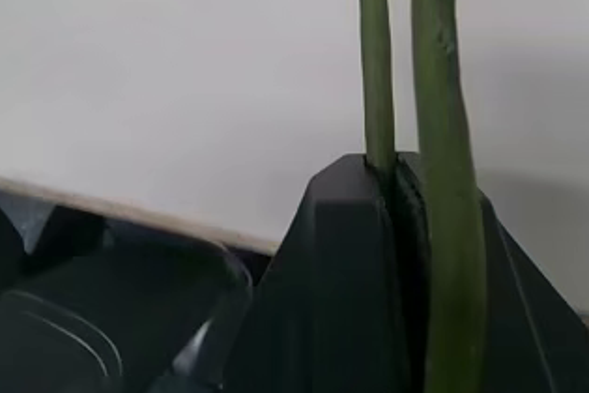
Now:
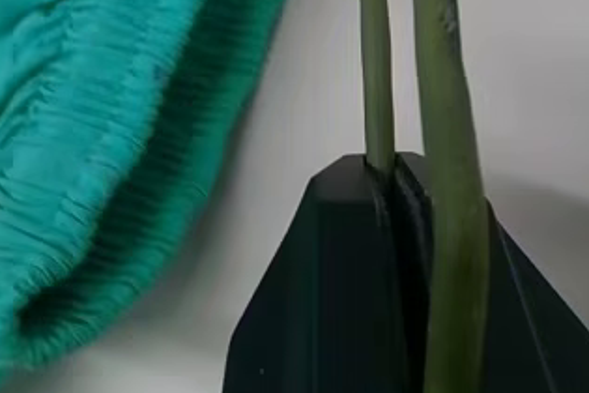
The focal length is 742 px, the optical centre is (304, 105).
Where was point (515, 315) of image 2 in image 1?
on the gripper
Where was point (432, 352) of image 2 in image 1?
on the gripper
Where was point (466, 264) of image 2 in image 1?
on the gripper
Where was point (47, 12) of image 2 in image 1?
out of view
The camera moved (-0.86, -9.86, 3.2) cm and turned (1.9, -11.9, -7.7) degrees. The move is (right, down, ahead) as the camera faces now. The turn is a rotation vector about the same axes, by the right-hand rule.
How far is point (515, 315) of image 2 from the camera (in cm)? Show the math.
Same point in image 1: it moves with the camera, so can't triangulate
Estimated depth ≈ 6.5 cm
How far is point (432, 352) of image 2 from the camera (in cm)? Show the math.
Same point in image 1: it moves with the camera, so can't triangulate
Estimated depth ≈ 6.2 cm
